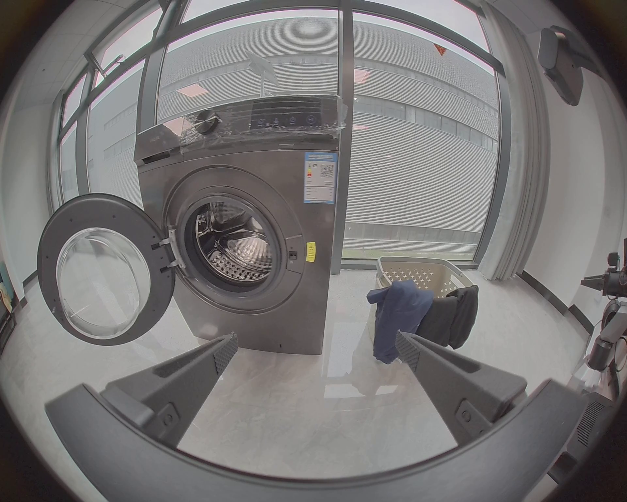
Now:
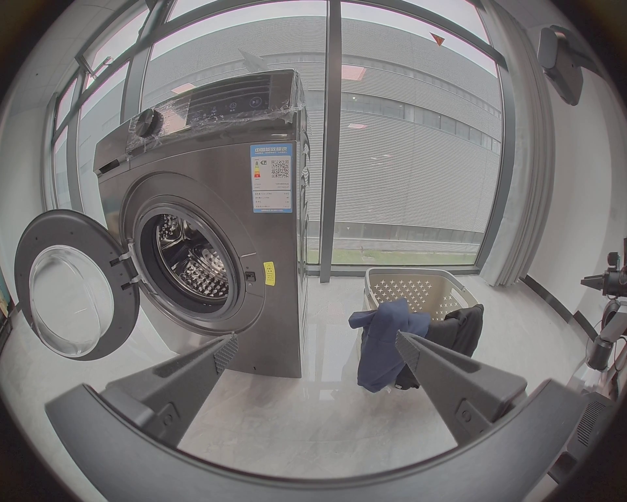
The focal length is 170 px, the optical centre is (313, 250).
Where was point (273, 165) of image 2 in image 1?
[322, 168]
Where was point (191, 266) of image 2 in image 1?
[217, 256]
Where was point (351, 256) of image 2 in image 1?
[358, 251]
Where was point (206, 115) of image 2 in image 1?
[269, 123]
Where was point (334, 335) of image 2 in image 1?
[347, 319]
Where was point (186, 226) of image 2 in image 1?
[214, 220]
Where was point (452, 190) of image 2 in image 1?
[451, 190]
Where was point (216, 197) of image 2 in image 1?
[271, 190]
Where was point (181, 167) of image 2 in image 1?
[241, 163]
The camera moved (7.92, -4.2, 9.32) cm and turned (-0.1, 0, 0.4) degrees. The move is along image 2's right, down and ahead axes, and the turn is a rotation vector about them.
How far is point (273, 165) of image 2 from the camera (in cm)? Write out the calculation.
Match in image 1: (322, 168)
Lens distortion: too large to triangulate
Estimated depth ≈ 24.3 cm
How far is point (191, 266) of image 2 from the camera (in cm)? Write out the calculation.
Match in image 1: (217, 256)
Lens distortion: too large to triangulate
Estimated depth ≈ 61.6 cm
